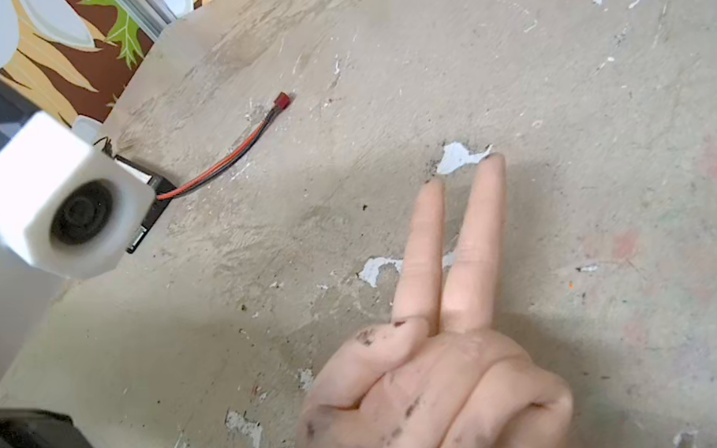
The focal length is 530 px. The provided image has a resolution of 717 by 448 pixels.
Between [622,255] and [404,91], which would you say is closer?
[622,255]

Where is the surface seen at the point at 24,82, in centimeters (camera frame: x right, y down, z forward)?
(-43.2, -16.9, 69.2)

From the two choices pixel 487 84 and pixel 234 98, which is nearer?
pixel 487 84

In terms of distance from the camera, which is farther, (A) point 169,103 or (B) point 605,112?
(A) point 169,103

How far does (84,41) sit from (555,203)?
737 millimetres

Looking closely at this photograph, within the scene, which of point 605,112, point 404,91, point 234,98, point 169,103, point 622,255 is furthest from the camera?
point 169,103

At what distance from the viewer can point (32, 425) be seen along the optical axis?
13.1 cm

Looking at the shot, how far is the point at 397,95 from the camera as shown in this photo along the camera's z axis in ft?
1.179

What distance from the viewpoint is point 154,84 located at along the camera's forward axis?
0.671 metres

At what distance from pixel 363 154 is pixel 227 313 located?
12.9 cm

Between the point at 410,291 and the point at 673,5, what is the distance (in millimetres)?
193

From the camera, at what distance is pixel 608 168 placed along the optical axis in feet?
0.780

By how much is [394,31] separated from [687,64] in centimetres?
21.3

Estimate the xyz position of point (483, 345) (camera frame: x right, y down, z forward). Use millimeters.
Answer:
(39, 35, 163)

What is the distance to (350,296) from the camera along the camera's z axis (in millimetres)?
282

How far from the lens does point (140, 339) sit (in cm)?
37.7

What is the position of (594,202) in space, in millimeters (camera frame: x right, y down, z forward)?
(101, -8, 232)

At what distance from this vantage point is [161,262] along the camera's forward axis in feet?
1.382

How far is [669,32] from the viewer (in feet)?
0.859

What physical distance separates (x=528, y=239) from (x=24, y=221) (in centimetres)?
19.3

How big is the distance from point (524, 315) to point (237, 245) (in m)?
0.217

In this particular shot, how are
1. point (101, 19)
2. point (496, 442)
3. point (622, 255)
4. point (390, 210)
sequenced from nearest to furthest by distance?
point (496, 442)
point (622, 255)
point (390, 210)
point (101, 19)

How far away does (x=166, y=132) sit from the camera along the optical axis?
1.843 ft
